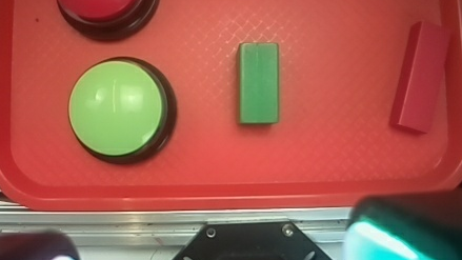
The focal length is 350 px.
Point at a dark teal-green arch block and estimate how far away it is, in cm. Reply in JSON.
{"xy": [259, 82], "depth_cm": 26.0}
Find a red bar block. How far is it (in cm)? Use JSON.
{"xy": [420, 76], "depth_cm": 27.7}
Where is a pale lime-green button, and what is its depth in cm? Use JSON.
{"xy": [117, 110], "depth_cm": 25.5}
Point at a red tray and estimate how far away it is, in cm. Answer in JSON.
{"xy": [350, 138], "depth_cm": 28.8}
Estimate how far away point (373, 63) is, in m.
0.29
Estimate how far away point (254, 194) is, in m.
0.28
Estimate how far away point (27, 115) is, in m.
0.28
